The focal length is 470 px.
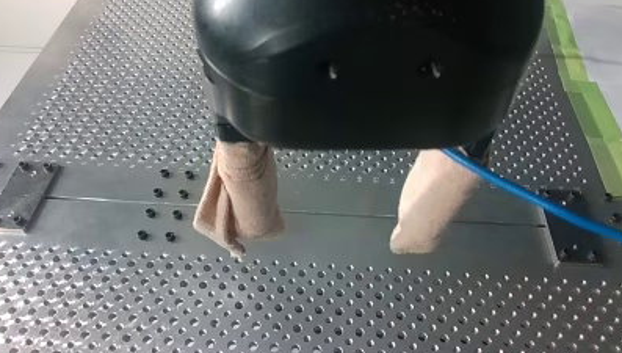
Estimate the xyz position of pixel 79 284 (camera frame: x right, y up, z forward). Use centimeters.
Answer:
(-23.9, -11.2, 49.1)

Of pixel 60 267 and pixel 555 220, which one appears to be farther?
pixel 555 220

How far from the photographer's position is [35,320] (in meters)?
0.463

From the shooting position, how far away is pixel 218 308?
1.548ft

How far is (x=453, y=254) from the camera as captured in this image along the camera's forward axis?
516 millimetres

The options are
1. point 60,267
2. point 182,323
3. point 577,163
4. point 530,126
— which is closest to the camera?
point 182,323

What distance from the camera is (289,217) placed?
21.55 inches

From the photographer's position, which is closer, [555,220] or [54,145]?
[555,220]

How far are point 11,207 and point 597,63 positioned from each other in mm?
836

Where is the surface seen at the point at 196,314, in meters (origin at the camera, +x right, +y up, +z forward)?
(-0.113, -0.136, 0.467)

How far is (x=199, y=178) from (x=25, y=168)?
8.40 inches

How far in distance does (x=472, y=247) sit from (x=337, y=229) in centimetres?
14.9

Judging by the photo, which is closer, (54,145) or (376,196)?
(376,196)

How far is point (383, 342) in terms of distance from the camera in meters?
0.450

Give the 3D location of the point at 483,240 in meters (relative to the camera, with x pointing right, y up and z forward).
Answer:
(0.192, -0.072, 0.528)

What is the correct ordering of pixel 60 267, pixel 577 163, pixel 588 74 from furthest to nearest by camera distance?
pixel 588 74
pixel 577 163
pixel 60 267

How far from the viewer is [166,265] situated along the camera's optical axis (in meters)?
0.506

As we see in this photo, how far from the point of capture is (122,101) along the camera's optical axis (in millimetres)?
679

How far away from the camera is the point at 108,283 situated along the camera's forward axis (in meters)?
0.490

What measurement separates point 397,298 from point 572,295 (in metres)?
0.179

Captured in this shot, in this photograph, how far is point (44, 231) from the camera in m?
0.533

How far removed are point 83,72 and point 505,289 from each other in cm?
64.6
